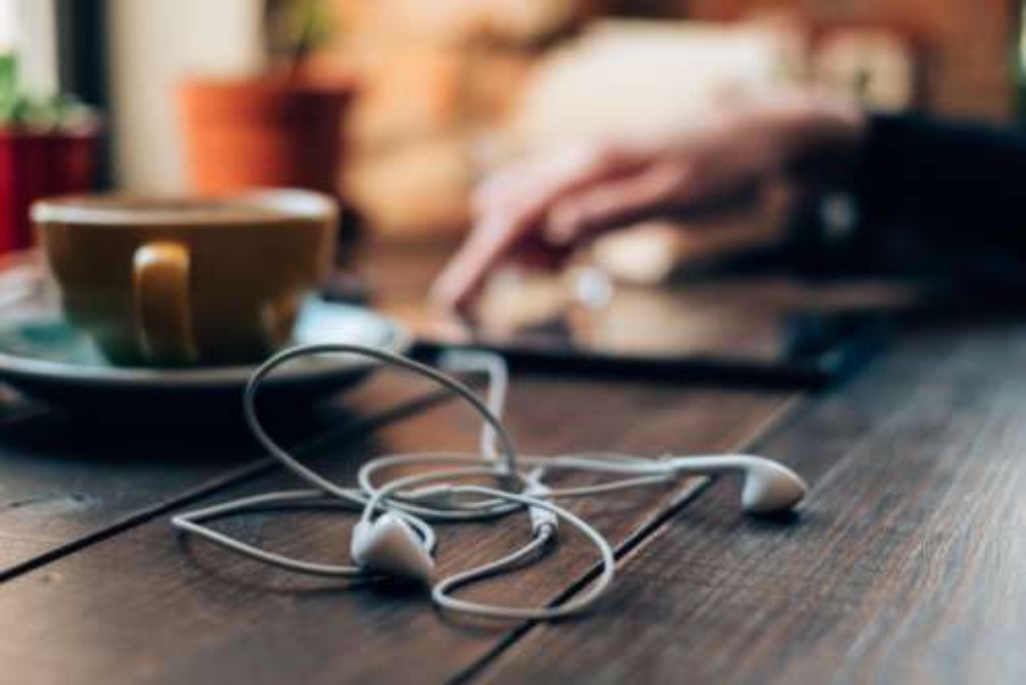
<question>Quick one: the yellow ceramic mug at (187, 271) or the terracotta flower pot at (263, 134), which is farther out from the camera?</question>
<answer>The terracotta flower pot</answer>
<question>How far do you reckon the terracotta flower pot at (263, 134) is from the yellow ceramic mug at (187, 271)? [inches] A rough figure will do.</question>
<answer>19 in</answer>
